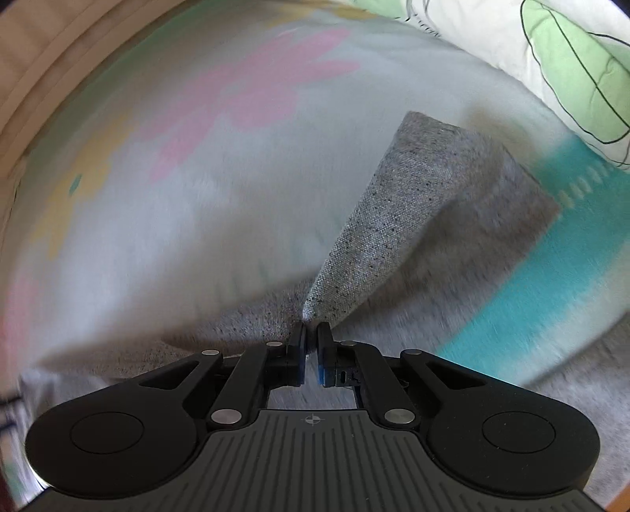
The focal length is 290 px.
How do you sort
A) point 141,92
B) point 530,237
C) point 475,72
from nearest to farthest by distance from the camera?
point 530,237 < point 475,72 < point 141,92

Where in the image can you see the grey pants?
[398,221]

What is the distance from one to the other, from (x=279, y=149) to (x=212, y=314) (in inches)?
5.63

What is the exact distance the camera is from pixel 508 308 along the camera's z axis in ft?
0.474

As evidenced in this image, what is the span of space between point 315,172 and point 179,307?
144mm

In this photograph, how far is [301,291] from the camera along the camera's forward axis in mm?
183

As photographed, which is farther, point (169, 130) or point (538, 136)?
point (169, 130)

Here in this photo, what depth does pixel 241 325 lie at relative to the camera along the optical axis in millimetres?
187

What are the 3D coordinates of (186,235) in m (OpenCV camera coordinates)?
(-0.106, -0.029, 0.228)

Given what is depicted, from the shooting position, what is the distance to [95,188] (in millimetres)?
324

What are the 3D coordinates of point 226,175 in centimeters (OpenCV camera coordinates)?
(-7.7, -8.2, 23.9)

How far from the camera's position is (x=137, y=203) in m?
0.272

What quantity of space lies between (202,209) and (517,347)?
25.2cm

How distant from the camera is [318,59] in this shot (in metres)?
0.267

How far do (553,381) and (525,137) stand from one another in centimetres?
18.1

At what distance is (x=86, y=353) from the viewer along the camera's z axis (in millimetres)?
219

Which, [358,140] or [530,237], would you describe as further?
[358,140]

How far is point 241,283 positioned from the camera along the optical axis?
0.646 feet
